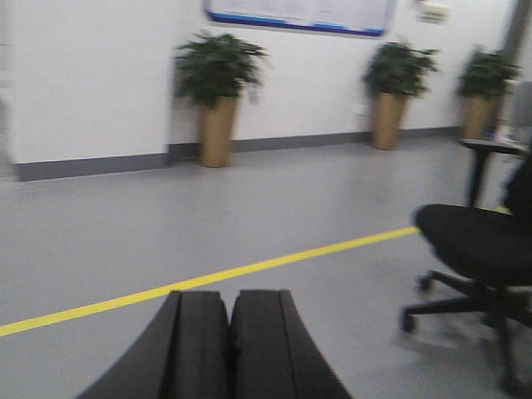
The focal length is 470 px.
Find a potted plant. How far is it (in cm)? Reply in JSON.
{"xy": [216, 65], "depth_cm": 315.2}
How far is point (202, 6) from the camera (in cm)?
337.5
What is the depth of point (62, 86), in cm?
279.4
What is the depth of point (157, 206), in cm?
259.5
